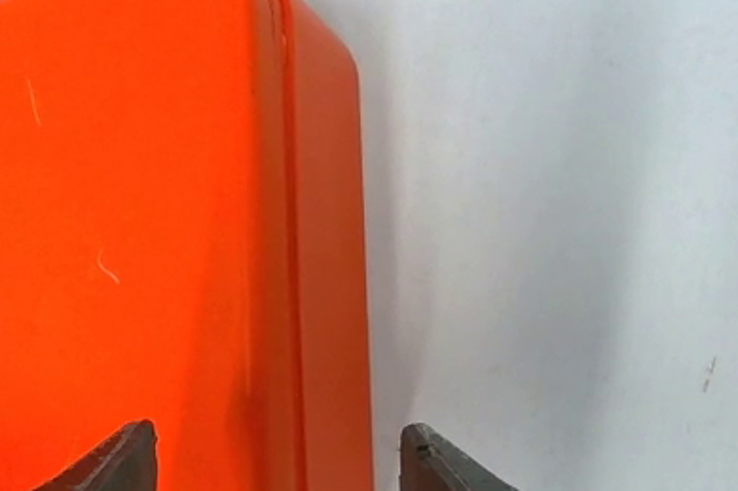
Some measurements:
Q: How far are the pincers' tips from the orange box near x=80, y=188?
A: about 9.3 centimetres
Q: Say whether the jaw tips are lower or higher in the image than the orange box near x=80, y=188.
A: lower
